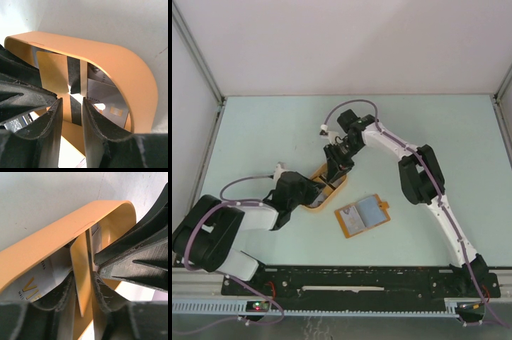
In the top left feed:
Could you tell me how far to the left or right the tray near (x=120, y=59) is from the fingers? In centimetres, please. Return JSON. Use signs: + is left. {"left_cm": -3.1}
